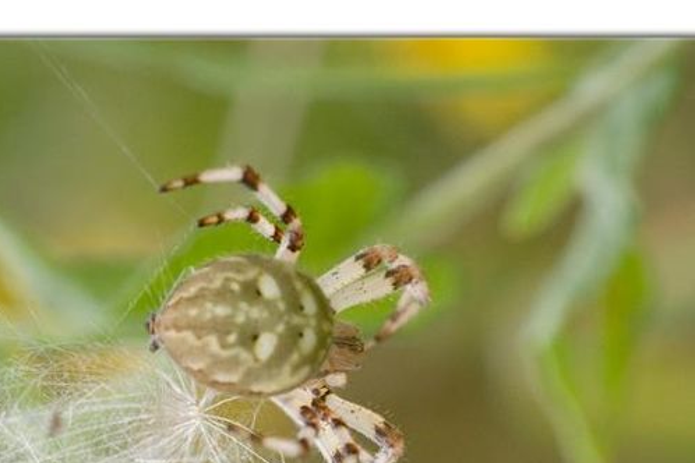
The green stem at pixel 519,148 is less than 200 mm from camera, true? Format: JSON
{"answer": true}

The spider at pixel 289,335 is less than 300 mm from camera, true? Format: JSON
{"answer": true}

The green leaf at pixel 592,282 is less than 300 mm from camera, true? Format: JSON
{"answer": true}

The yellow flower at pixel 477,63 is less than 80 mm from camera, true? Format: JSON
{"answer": false}

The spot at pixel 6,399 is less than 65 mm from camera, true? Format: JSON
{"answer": false}

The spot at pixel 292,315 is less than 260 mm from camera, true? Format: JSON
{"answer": true}

